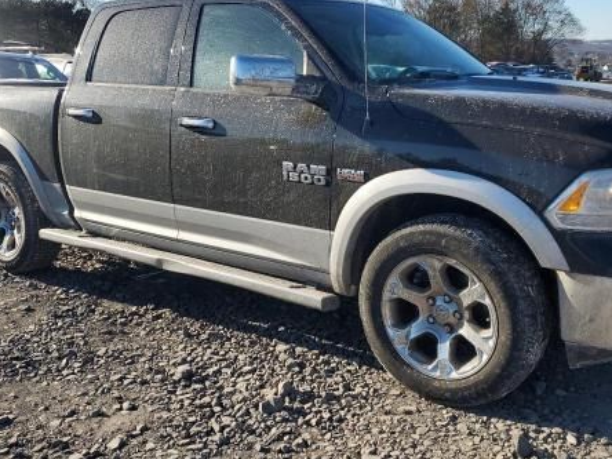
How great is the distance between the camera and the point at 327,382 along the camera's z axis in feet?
11.5

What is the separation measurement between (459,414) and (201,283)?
2433mm

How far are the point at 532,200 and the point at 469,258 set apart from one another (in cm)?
37

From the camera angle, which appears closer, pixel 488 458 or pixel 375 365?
pixel 488 458

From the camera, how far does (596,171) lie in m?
2.69

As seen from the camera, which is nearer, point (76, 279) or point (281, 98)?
point (281, 98)

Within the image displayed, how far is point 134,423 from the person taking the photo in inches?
123

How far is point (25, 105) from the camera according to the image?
4.85m

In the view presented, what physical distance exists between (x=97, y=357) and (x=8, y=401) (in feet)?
1.83

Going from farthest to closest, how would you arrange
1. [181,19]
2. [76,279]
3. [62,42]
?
[62,42], [76,279], [181,19]

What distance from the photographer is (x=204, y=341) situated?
158 inches

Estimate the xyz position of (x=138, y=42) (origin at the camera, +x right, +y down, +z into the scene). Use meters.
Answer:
(-1.05, -1.18, 4.35)

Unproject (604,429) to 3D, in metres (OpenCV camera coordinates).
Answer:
(1.34, 0.90, 3.02)

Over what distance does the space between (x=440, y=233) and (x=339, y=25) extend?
4.69ft

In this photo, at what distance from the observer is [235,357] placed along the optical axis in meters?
3.78

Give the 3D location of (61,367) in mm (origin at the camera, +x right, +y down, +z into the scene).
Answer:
(-1296, 732, 3734)

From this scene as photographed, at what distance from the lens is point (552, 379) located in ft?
11.4

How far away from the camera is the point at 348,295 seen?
3548mm

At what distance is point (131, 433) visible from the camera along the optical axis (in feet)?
9.97

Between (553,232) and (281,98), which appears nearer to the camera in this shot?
(553,232)

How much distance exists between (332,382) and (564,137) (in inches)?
65.2

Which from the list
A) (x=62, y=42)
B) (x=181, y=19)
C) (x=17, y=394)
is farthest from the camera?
(x=62, y=42)

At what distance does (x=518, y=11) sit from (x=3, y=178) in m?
77.9
